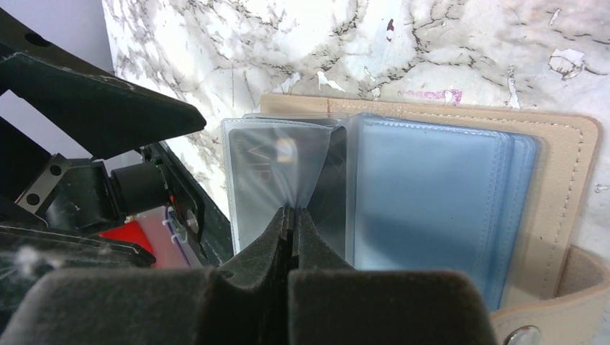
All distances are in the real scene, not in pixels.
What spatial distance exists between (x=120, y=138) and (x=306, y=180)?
10.2 cm

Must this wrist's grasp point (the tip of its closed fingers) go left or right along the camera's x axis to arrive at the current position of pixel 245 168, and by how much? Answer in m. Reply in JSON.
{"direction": "left", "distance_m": 0.023}

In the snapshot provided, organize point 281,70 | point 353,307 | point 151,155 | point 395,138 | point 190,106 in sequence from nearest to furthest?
point 353,307, point 395,138, point 190,106, point 281,70, point 151,155

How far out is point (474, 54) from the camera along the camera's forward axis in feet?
0.345

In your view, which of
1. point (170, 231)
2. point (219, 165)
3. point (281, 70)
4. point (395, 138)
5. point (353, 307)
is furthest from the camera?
point (170, 231)

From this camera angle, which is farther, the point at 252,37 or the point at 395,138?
the point at 252,37

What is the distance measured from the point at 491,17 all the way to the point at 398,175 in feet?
0.208

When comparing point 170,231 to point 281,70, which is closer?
point 281,70

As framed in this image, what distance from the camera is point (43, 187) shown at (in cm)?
16.1

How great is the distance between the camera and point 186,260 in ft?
1.554

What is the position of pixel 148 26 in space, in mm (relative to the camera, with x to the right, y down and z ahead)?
(-174, -163, 339)

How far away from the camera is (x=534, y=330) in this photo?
10.2 cm

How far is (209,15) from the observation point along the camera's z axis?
23.3 centimetres

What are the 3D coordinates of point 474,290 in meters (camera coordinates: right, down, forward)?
(0.017, 0.012, 0.032)

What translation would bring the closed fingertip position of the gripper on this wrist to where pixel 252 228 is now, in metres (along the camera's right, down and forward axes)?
(-0.022, 0.008, 0.007)

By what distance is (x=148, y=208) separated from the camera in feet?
1.306

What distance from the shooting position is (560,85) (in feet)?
0.296

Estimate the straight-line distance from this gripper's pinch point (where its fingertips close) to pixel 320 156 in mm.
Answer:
30

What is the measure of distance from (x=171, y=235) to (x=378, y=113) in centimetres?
46.0

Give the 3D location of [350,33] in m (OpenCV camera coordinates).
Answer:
(0.020, -0.064, 0.141)

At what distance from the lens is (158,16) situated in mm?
310

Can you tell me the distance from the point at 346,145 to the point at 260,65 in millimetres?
92

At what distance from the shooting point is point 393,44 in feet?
0.415

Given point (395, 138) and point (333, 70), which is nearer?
point (395, 138)

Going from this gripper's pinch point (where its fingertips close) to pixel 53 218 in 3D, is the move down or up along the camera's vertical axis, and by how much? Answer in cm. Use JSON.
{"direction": "down", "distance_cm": 2.6}

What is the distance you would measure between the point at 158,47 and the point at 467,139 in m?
0.334

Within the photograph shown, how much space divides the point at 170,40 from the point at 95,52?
1.103 feet
